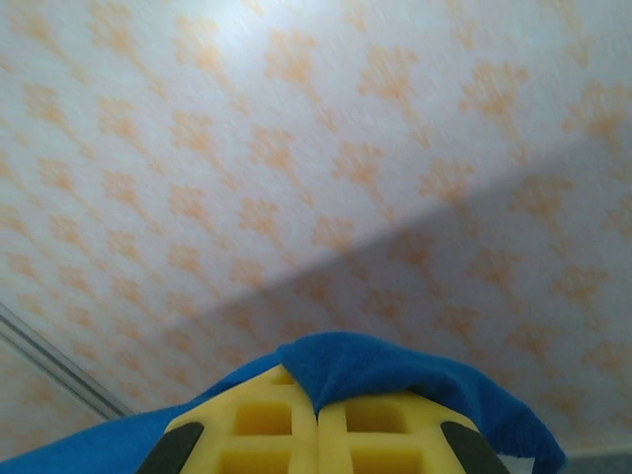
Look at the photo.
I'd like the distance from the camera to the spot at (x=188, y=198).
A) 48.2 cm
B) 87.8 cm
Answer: A
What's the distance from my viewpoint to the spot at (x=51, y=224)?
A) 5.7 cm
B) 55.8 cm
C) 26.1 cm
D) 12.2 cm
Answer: B
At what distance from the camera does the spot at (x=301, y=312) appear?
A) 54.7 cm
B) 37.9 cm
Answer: A
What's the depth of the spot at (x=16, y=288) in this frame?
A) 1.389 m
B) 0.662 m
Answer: B
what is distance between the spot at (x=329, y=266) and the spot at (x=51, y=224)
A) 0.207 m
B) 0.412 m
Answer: B
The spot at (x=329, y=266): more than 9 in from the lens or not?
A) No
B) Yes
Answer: B
